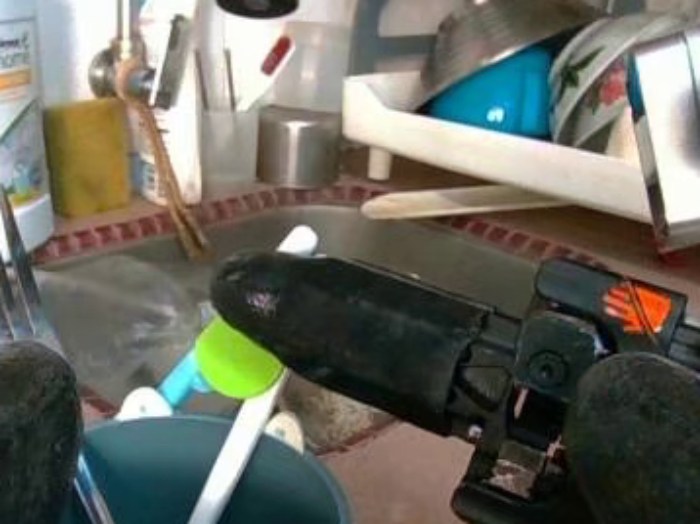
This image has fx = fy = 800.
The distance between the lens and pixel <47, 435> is 8 centimeters.
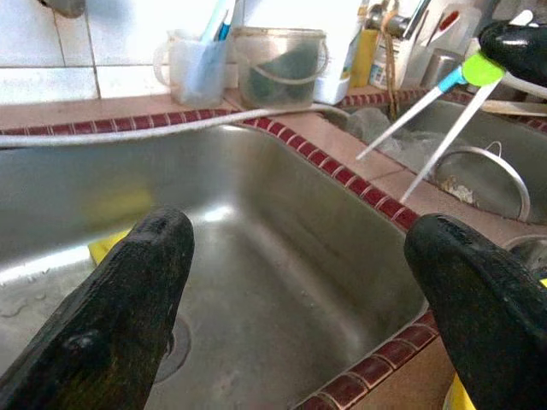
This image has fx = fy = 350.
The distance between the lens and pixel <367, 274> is 34 centimeters.
